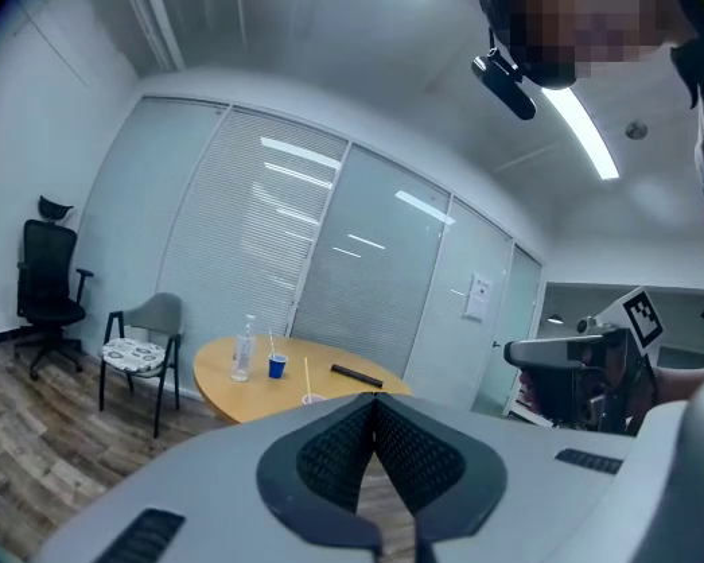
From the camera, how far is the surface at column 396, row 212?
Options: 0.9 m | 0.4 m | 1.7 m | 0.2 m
1.7 m

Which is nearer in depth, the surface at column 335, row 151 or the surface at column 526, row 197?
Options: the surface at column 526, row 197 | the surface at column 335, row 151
the surface at column 335, row 151

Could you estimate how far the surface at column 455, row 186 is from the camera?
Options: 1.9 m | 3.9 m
1.9 m

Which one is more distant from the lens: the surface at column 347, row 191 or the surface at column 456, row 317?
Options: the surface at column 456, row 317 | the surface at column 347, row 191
the surface at column 456, row 317

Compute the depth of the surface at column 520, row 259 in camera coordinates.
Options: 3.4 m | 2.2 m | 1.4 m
2.2 m

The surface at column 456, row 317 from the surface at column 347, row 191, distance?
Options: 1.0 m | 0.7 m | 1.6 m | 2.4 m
1.6 m

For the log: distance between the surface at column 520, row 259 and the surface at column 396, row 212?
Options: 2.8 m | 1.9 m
1.9 m

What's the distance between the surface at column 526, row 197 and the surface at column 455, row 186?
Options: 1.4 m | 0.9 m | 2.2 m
1.4 m

